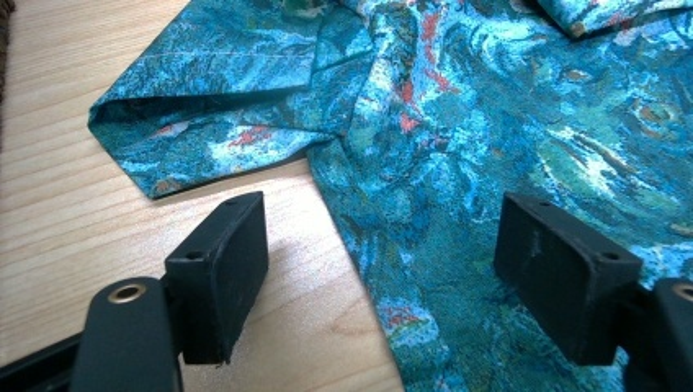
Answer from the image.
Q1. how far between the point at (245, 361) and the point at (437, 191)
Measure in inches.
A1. 3.0 inches.

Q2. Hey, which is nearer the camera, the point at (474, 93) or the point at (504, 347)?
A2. The point at (504, 347).

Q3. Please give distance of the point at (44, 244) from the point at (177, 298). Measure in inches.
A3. 3.0 inches.

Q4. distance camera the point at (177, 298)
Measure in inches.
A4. 2.5 inches.

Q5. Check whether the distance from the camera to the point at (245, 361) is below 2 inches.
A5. No.

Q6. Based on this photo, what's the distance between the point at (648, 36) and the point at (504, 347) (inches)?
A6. 6.4 inches.

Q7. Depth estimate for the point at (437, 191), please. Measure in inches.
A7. 4.6 inches.

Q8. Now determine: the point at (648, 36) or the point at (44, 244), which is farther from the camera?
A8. The point at (648, 36).

